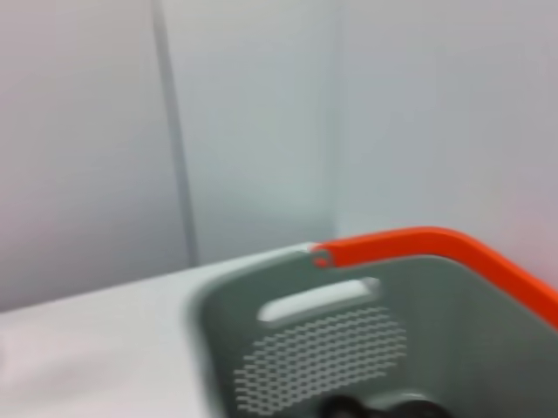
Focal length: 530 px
Input: I'd like the distance from the camera to the surface at x=428, y=145. I need it in centimeters. A rough figure will do.
Output: 57 centimeters
Input: Let me know the depth of the surface at x=231, y=28. I need it in centimeters. A rough figure will do.
Output: 64 centimeters
Input: Please tell me the depth of the surface at x=57, y=238 as seen from the camera. I need it in centimeters. A rough figure will do.
Output: 72 centimeters
Input: The surface at x=529, y=341 and the surface at x=364, y=385: which is further from the camera?
Output: the surface at x=364, y=385
Input: Estimate the true distance between the surface at x=428, y=145 and the surface at x=57, y=238. I need it in centimeters. A rough figure will do.
Output: 50 centimeters
Input: how far away is the surface at x=153, y=351 from the camera in this shot
I need it in centimeters. A rough figure will do.
Output: 60 centimeters
Input: The surface at x=70, y=406 is how far from the camera in centimeters? A rough figure will do.
Output: 54 centimeters
Input: dist the surface at x=231, y=28 to the surface at x=70, y=406 in centimeters? A rough figure will do.
Output: 46 centimeters
